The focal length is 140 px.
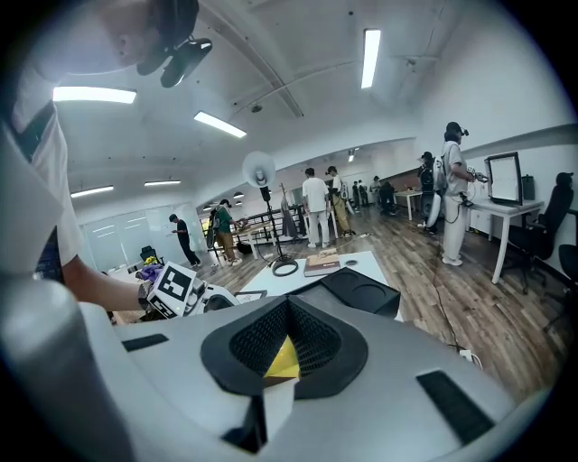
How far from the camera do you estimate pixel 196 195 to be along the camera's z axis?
5.326 m

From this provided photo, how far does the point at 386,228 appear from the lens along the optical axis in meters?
2.912

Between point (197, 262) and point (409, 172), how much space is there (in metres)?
7.353

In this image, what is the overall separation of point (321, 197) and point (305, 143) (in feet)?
5.483

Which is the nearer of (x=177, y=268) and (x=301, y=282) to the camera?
(x=177, y=268)

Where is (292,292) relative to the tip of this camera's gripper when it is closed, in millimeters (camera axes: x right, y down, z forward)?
(19, 125, 269)

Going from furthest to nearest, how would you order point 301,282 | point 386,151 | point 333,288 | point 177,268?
point 386,151 → point 301,282 → point 333,288 → point 177,268

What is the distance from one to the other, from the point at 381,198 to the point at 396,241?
2.561m

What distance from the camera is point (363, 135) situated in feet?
8.585

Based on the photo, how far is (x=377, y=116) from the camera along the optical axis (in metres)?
2.319

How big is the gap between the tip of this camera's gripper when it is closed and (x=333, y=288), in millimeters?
290

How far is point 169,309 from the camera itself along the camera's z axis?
0.166 meters

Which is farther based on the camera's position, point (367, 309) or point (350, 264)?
point (350, 264)

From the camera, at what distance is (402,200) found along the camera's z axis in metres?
4.213

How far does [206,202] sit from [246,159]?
5873mm

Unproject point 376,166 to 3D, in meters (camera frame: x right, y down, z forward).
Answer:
(4.121, -3.032, 5.430)

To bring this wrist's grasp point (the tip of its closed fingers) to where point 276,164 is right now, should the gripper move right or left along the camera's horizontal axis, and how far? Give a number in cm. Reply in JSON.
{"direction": "left", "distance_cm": 31.5}

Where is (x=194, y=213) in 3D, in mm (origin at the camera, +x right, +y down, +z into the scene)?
(-4176, -792, 5417)

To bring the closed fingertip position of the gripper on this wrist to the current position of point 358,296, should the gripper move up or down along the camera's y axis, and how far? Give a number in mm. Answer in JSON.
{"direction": "down", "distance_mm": 102}

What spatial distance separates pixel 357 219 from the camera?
4.472 m

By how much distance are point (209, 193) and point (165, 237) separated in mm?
2438

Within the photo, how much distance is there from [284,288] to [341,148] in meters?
3.530

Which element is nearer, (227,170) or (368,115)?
(368,115)

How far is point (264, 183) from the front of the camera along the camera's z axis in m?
0.641

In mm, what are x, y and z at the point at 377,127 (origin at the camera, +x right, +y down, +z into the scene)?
(2101, -2424, 2409)

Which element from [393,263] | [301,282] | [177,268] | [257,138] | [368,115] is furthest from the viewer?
[257,138]

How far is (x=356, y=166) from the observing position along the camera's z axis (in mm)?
5926
